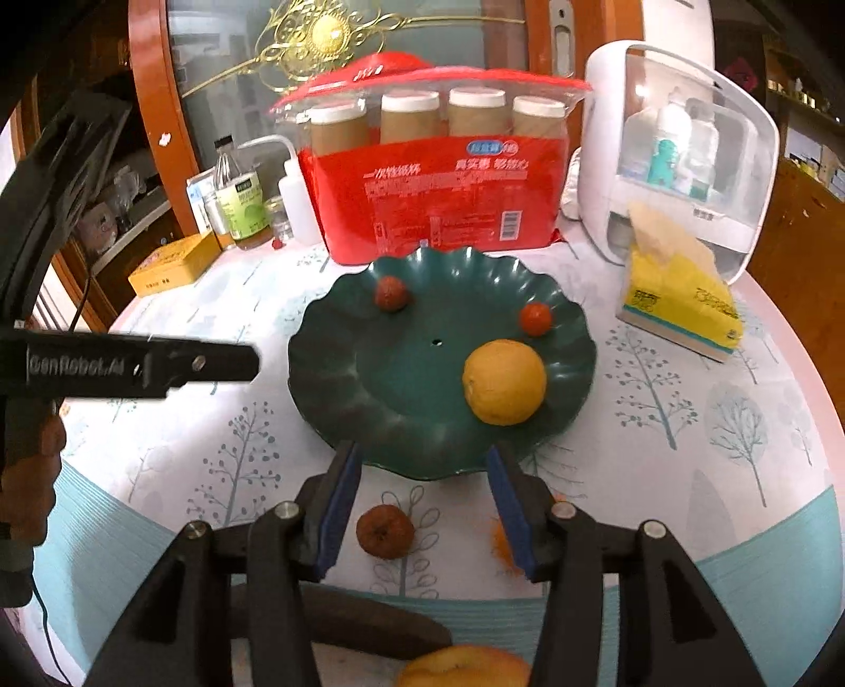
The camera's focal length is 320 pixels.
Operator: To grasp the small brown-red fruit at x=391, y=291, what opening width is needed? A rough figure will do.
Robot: ~31 mm.
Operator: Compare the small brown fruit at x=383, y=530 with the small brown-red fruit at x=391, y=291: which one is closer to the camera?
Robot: The small brown fruit.
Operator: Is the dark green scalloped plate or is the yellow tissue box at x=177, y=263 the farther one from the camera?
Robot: The yellow tissue box.
